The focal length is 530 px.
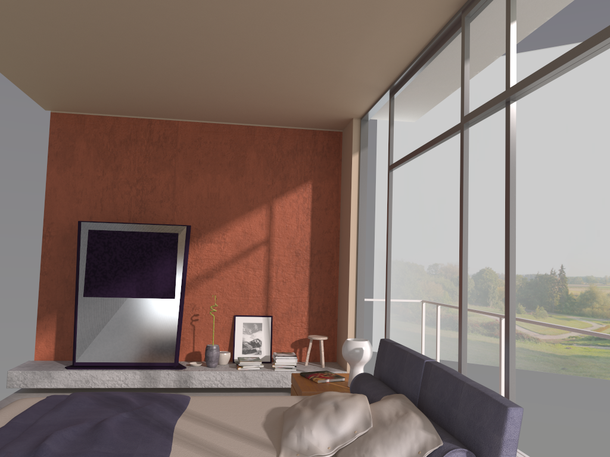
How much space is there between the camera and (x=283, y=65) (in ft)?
14.9

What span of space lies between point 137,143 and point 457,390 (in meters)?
5.08

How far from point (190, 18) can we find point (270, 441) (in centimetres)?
286

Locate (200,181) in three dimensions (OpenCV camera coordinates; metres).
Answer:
(-1.26, -0.57, 6.38)

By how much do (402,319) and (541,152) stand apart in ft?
29.4

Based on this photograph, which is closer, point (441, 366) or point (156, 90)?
point (441, 366)

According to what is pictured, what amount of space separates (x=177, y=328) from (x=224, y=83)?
2673mm

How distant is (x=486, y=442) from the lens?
80.2 inches

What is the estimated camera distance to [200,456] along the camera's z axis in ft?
7.77

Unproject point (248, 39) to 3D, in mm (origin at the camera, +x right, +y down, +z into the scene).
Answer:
(-437, -1454, 4061)

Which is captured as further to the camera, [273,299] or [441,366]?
[273,299]

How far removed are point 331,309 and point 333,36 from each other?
11.6ft

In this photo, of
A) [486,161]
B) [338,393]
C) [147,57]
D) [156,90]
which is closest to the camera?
[338,393]

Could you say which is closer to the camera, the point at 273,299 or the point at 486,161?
the point at 273,299

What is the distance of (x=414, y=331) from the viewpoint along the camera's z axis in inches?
903

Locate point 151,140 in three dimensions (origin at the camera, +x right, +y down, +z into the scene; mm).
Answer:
(-1845, -1053, 6329)

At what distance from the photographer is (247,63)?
14.9ft

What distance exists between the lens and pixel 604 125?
1974cm

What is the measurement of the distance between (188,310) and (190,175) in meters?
1.62

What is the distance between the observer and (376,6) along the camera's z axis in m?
3.48

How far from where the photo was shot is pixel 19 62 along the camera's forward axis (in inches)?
184

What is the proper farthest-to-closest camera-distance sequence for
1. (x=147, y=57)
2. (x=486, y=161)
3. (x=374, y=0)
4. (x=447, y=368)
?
(x=486, y=161)
(x=147, y=57)
(x=374, y=0)
(x=447, y=368)

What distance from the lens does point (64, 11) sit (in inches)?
145
